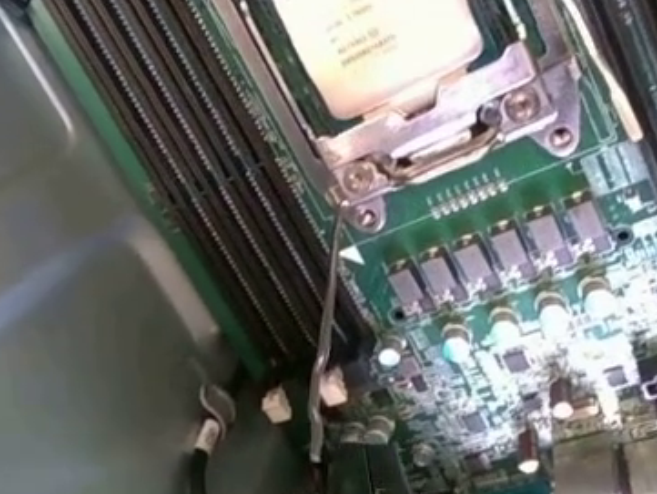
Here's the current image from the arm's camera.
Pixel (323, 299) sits 220 mm from the camera.
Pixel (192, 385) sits 222 mm from the camera.
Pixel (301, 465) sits 250 mm from the camera.
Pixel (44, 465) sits 162 mm from the camera.
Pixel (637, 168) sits 184 mm from the camera.
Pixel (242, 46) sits 193 mm from the camera.
